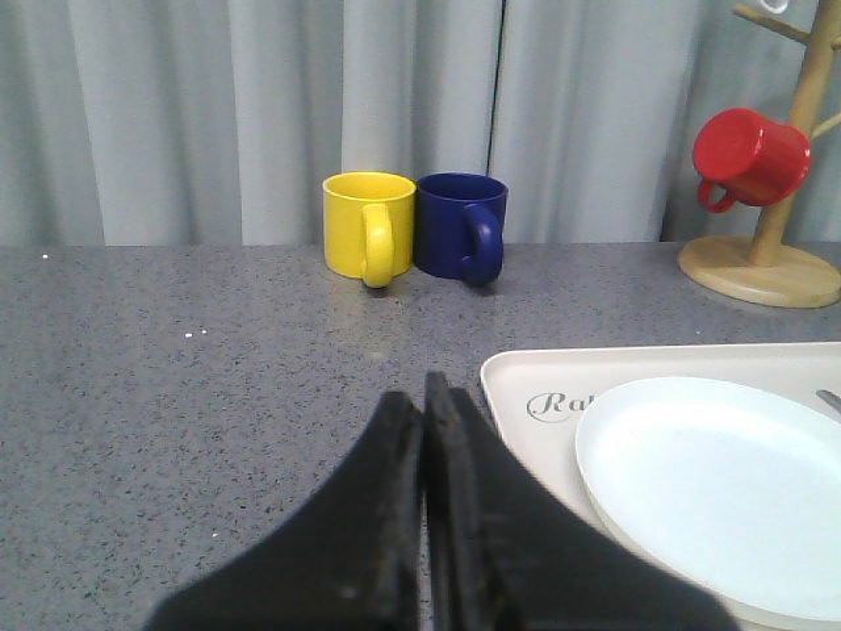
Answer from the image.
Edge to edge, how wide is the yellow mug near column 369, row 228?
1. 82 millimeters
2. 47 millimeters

1

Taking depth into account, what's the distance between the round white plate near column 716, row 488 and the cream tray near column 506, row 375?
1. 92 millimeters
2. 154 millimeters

2

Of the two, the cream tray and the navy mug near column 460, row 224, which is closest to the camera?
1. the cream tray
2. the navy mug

1

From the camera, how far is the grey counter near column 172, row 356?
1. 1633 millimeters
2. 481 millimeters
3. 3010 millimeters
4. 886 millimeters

2

